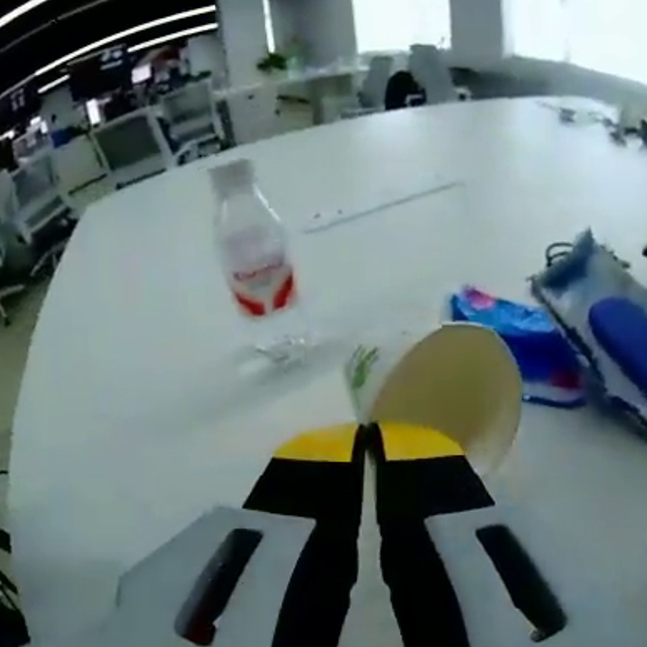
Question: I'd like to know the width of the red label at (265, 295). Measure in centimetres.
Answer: 4.4cm

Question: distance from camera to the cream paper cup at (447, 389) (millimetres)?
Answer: 122mm

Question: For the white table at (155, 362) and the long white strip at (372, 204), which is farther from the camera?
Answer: the long white strip

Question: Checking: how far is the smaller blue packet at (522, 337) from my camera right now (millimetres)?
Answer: 265mm

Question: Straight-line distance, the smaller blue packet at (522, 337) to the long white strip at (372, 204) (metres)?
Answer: 0.329m

